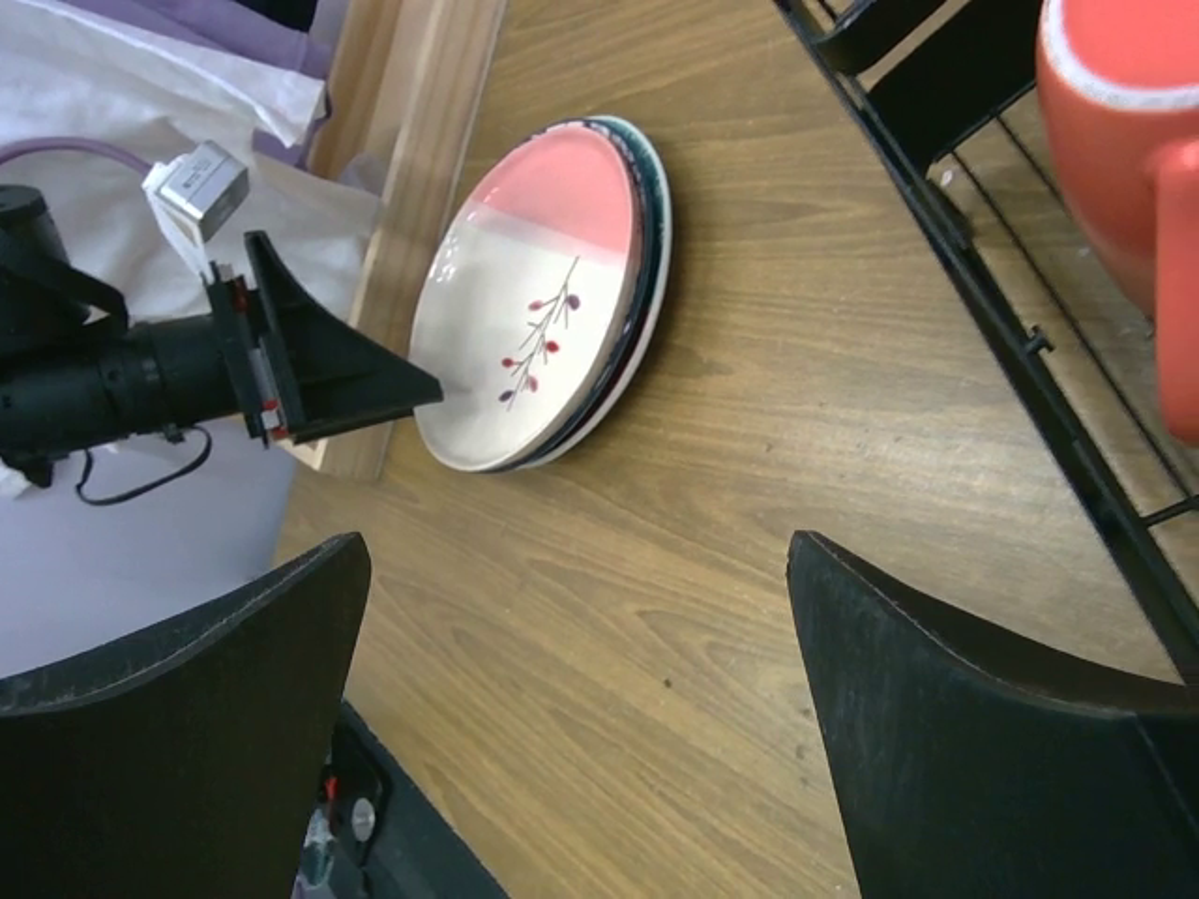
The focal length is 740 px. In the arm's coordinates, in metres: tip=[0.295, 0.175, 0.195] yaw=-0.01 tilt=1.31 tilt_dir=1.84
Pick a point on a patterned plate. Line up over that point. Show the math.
Patterned plate: at (521, 309)
Going straight down, the gripper lands at: (945, 609)
Offset right in the image ≈ -0.195 m
Offset up in the image ≈ 0.185 m
Image right, in the arm's axes = (cos(yaw), sin(yaw)) = (cos(-0.01), sin(-0.01)) = (1.000, -0.010)
Image up, in the arm's axes = (-sin(yaw), cos(yaw)) = (0.010, 1.000)
Move = offset right * image right + offset up * image up = -0.195 * (1.000, -0.010) + 0.185 * (0.010, 1.000) = (-0.193, 0.187) m
New position = tip + move = (0.295, 0.175) + (-0.193, 0.187) = (0.102, 0.362) m
Length of the move = sqrt((-0.193)^2 + 0.187^2) = 0.269 m
Lined up before moving (within 0.02 m)? 0.269 >= 0.02, so no
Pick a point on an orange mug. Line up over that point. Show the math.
Orange mug: at (1117, 60)
Going straight down, the gripper lands at: (945, 609)
Offset right in the image ≈ 0.101 m
Offset up in the image ≈ 0.084 m
Image right, in the arm's axes = (cos(yaw), sin(yaw)) = (cos(-0.01), sin(-0.01)) = (1.000, -0.010)
Image up, in the arm's axes = (-sin(yaw), cos(yaw)) = (0.010, 1.000)
Move = offset right * image right + offset up * image up = 0.101 * (1.000, -0.010) + 0.084 * (0.010, 1.000) = (0.102, 0.083) m
New position = tip + move = (0.295, 0.175) + (0.102, 0.083) = (0.397, 0.258) m
Length of the move = sqrt(0.102^2 + 0.083^2) = 0.132 m
Lined up before moving (within 0.02 m)? 0.132 >= 0.02, so no
